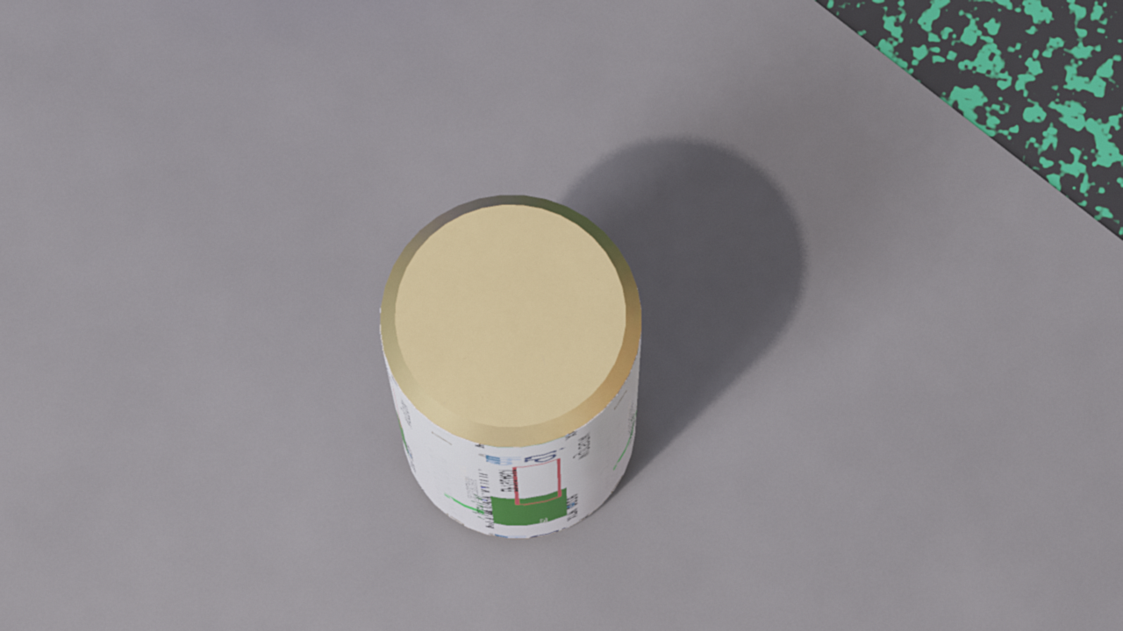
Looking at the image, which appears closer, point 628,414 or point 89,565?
point 628,414

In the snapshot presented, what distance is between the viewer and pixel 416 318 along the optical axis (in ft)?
2.82

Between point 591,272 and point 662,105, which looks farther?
point 662,105

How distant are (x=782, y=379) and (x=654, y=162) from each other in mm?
75

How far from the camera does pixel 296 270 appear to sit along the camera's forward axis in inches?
39.03

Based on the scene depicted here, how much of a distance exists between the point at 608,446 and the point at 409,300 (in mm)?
77

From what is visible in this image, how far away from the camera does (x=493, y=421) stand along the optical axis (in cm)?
85.4

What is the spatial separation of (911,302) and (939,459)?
47 millimetres

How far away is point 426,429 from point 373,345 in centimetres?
11.6

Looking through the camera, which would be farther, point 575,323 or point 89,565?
point 89,565

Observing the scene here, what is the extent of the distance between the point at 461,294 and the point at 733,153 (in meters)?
0.16

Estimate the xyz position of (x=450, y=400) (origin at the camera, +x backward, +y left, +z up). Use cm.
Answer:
(-85.5, 2.8, -2.1)

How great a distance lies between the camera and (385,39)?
3.314 feet

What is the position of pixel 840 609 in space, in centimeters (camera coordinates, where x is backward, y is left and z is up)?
(-96.4, -7.9, -8.3)

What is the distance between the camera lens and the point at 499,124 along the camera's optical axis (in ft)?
3.29

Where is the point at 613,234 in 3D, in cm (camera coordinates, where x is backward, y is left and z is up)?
(-99.4, -1.5, 2.4)

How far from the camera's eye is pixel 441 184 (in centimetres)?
99.8

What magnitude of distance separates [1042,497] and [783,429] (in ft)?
0.25

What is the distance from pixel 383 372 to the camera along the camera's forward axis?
3.225 feet

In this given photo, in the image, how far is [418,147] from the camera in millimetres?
1001

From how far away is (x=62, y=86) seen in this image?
1007 mm
